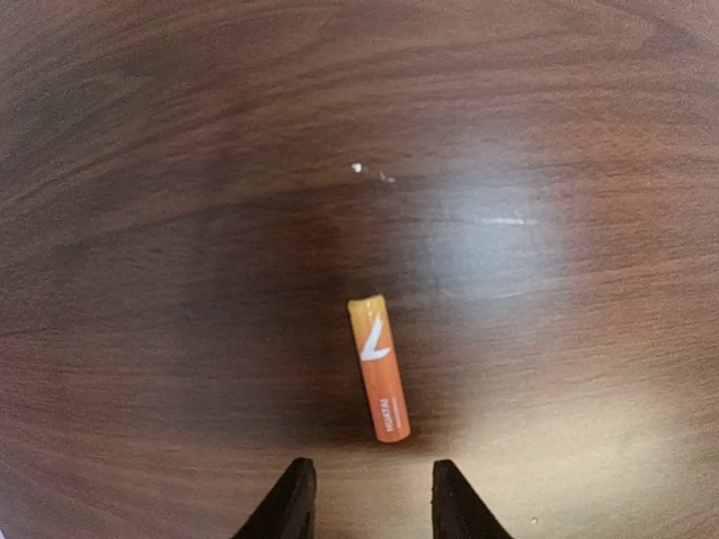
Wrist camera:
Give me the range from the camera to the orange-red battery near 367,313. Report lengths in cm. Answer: about 10.6 centimetres
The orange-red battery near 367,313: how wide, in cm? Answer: about 1.1 centimetres
